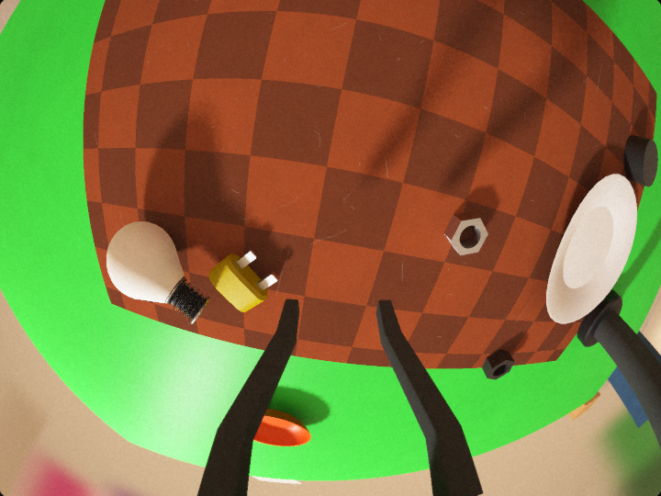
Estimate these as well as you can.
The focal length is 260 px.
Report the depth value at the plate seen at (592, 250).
16.5cm
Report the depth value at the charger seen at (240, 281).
16.7cm
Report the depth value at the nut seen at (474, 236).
16.2cm
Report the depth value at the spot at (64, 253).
18.8cm
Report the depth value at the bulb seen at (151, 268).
13.6cm
